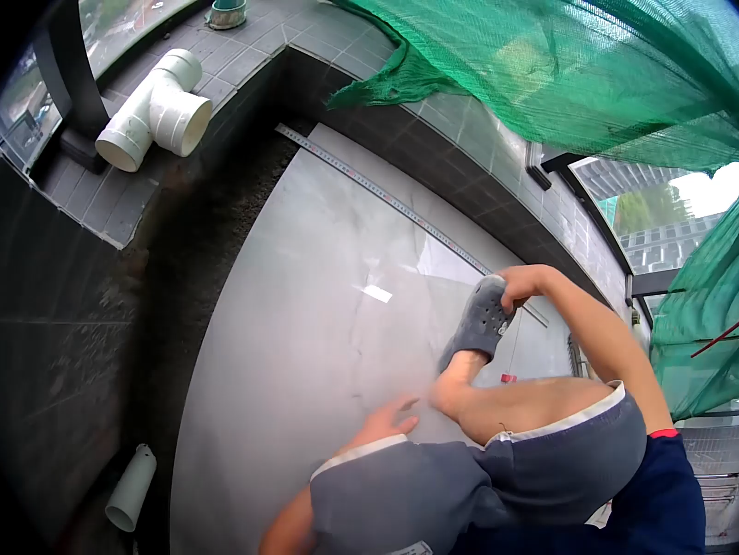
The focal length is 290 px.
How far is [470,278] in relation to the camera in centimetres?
68.1

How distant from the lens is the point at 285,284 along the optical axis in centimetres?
50.6

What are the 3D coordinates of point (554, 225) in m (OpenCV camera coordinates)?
(0.504, -0.148, 0.651)

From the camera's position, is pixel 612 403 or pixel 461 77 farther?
pixel 461 77

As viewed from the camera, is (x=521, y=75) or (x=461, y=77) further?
(x=461, y=77)

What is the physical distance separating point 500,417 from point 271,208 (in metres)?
0.510

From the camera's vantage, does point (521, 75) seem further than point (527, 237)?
No

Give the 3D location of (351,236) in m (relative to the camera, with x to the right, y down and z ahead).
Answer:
(-0.037, -0.083, 0.576)

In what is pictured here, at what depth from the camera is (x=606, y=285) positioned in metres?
0.793

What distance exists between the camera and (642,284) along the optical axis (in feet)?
3.427

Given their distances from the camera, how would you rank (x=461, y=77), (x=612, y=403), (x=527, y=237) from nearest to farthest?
1. (x=612, y=403)
2. (x=461, y=77)
3. (x=527, y=237)

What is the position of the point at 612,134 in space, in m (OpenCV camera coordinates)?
(0.526, -0.326, 0.394)

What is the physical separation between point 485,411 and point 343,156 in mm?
562

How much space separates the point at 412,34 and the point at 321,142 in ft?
1.070

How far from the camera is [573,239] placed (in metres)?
0.686

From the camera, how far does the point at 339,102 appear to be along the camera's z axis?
19.57 inches

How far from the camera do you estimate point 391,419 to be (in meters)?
0.426

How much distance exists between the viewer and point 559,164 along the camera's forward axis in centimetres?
59.3

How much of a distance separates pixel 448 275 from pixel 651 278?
5.166 ft

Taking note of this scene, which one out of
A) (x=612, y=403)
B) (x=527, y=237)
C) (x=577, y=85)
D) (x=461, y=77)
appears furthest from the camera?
(x=527, y=237)

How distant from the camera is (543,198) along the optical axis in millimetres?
644

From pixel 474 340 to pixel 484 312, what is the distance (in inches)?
2.33

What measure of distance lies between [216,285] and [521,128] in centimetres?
73.3
